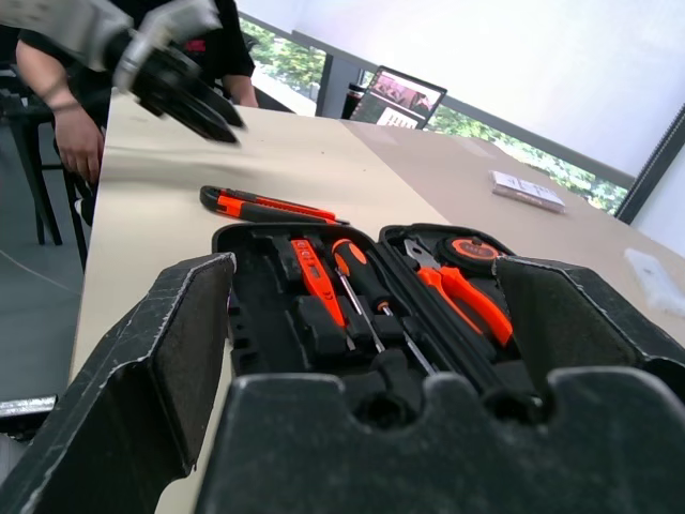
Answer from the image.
1. Measure the width of the orange-and-black handle seen at (353, 262) from the image. I need it in cm.
2.2
2. Camera-to-orange-and-black handle seen at (353, 262) range? I need it in cm.
34.1
